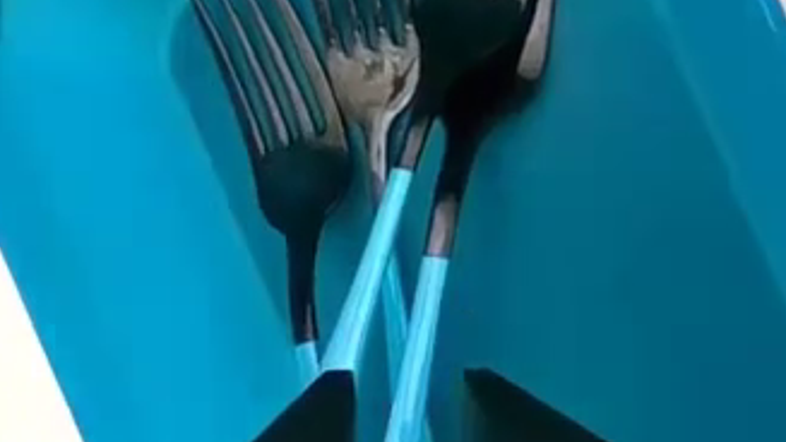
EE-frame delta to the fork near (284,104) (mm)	21 to the left, 29 up, 87 forward
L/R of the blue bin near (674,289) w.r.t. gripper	right
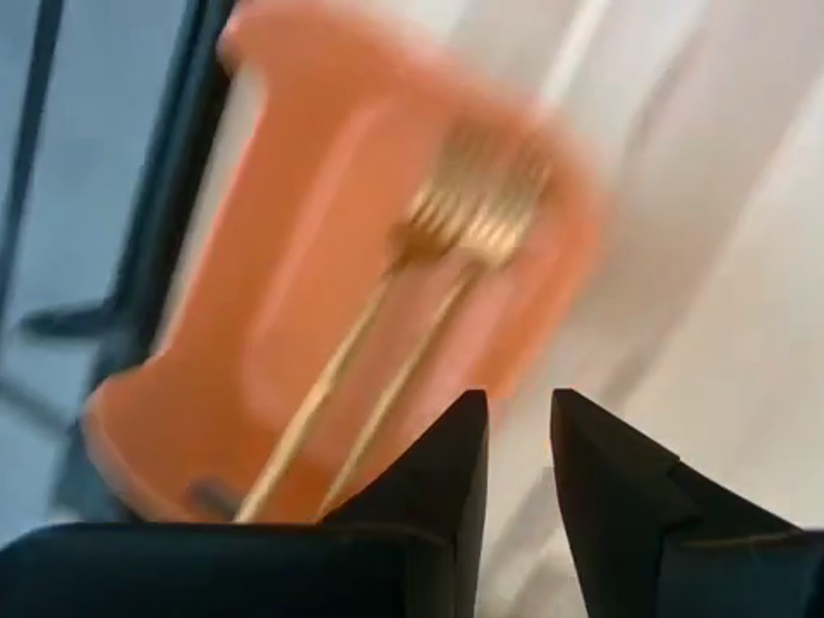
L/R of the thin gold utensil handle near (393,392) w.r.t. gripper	left
